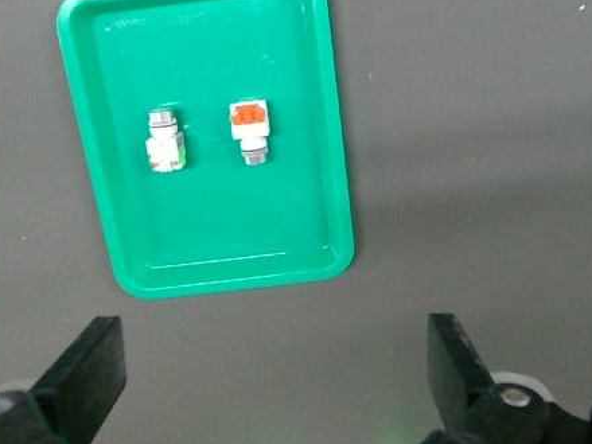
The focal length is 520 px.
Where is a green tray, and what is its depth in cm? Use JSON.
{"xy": [197, 45], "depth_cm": 53.7}
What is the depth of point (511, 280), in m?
0.61
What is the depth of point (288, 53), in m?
0.54
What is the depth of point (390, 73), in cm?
54.8
